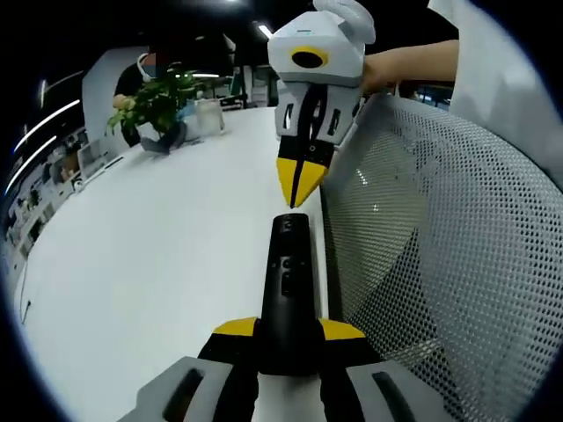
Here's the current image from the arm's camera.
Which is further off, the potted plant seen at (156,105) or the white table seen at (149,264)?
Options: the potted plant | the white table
the potted plant
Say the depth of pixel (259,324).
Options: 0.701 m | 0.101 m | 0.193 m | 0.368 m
0.101 m
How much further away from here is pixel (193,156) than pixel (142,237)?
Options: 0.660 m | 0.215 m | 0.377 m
0.215 m
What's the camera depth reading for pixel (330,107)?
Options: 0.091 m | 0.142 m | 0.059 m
0.142 m
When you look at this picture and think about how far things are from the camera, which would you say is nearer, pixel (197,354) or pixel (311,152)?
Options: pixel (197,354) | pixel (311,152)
pixel (197,354)
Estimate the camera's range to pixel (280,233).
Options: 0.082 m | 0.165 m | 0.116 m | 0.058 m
0.165 m
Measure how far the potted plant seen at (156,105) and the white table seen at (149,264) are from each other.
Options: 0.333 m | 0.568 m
0.568 m
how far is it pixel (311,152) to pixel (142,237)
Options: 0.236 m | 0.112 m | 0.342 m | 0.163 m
0.236 m
